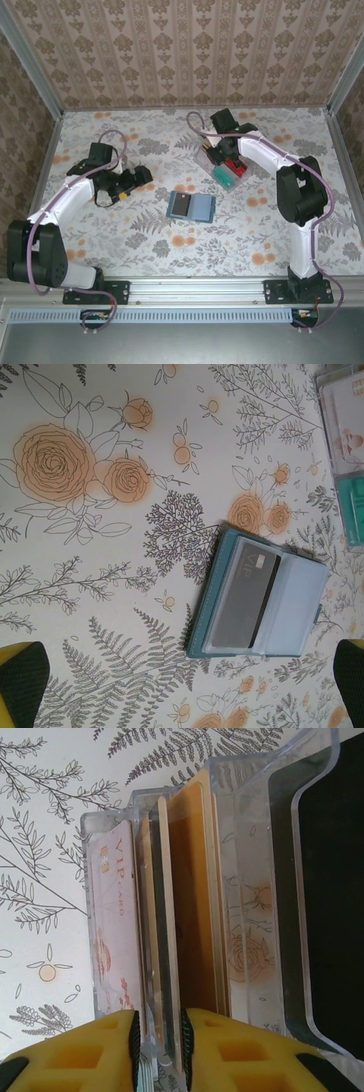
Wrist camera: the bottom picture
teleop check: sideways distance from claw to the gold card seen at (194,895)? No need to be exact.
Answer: right 1 centimeter
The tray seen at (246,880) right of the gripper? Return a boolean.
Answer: true
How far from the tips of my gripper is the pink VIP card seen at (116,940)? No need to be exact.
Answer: 4 centimeters
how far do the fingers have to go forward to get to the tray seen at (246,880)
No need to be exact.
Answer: 9 centimeters
